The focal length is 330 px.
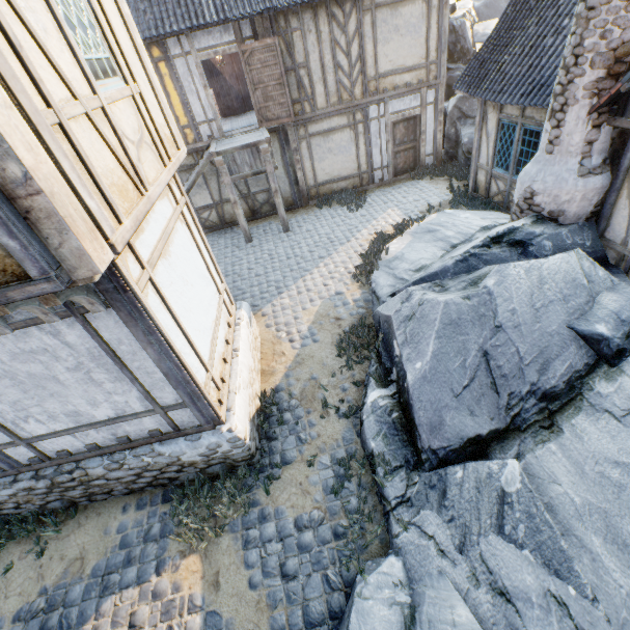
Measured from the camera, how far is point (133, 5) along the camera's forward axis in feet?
30.4

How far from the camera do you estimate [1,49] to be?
2.17 metres

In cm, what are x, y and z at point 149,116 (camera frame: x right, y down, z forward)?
(-220, -264, 447)

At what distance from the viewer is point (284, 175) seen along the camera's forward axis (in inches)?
494

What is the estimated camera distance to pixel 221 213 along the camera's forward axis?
1288 centimetres

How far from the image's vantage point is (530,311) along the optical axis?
5.29m

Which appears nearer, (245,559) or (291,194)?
(245,559)

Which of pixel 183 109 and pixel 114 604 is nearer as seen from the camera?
pixel 114 604

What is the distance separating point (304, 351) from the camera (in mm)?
7238

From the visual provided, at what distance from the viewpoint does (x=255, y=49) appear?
9.99 m

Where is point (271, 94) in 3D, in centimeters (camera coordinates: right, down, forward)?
(-140, -705, 1072)

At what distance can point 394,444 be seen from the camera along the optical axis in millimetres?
5033

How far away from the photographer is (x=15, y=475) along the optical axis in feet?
16.5

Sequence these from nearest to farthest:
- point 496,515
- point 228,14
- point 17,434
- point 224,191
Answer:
point 496,515, point 17,434, point 228,14, point 224,191

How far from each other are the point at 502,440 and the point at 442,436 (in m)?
0.94

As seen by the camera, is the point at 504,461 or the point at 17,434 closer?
the point at 504,461

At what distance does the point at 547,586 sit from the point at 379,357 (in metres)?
3.84

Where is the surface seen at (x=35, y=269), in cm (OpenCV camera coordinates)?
(-207, -34, 248)

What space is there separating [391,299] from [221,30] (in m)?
9.59

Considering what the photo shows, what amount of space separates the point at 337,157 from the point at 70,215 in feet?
38.2

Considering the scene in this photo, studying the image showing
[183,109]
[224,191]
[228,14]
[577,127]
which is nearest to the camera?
[577,127]

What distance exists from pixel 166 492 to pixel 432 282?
5.81m

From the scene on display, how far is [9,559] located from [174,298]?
4916 mm
